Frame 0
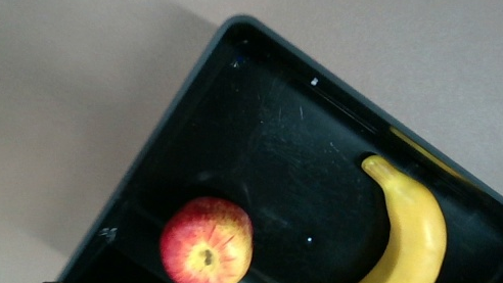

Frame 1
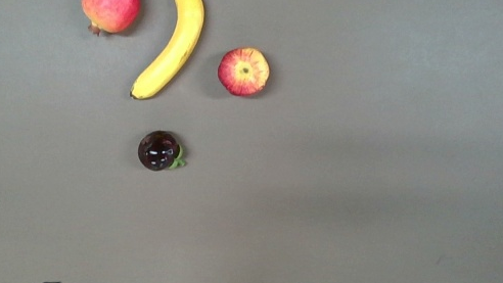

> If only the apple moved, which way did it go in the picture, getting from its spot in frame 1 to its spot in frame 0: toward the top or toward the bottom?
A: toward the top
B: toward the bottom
B
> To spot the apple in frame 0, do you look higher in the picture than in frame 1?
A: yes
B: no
B
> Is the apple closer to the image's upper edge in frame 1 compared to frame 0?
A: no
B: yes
B
